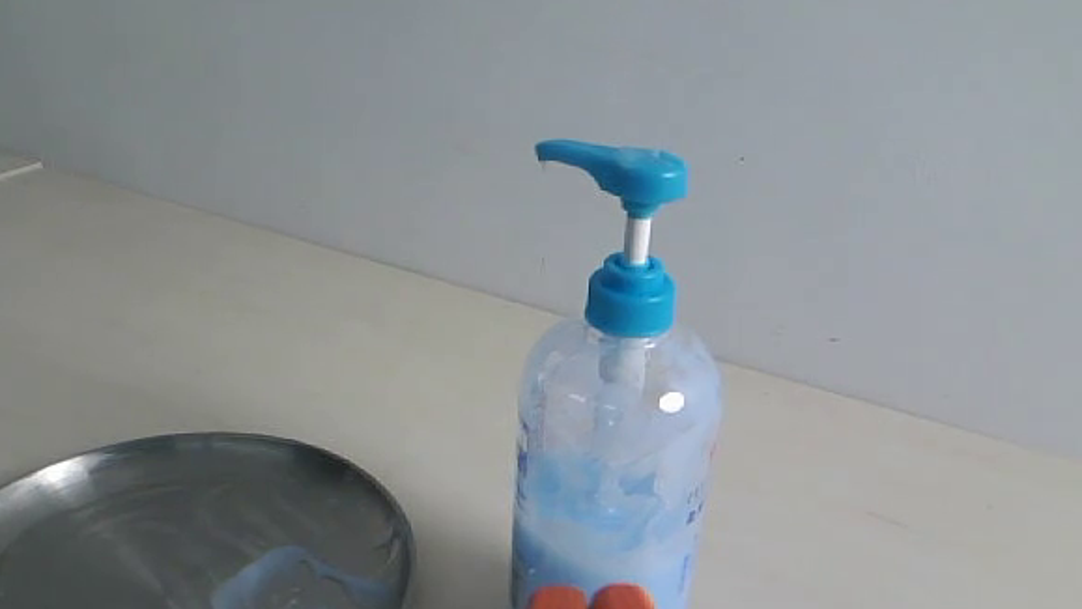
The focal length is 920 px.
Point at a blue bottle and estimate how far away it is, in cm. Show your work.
Pixel: (615, 458)
Endpoints: (521, 382), (721, 393)
Apparent span = √((721 − 521)² + (393 − 382)²) = 200 px
Physical span ≈ 8.3 cm
Depth = focal length × physical span ÷ apparent span = 920 × 8.3 ÷ 200 = 38.2 cm
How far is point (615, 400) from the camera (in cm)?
36.3
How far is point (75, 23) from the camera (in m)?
0.89
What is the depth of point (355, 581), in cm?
50.7
